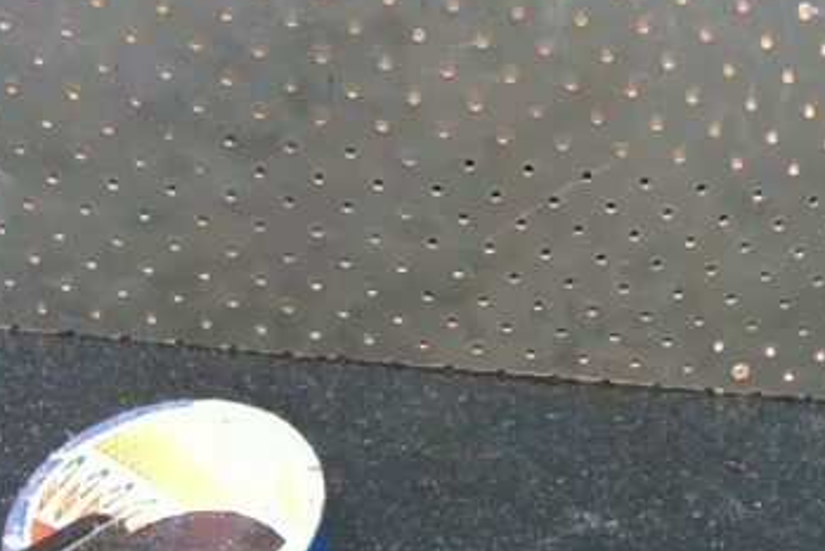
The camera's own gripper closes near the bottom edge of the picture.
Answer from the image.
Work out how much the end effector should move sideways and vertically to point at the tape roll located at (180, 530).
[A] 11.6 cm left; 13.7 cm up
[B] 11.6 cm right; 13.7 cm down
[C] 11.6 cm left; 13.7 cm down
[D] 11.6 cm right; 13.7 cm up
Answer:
[C] 11.6 cm left; 13.7 cm down
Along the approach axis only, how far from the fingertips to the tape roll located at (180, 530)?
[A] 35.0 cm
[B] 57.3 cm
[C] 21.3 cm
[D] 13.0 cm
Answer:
[D] 13.0 cm
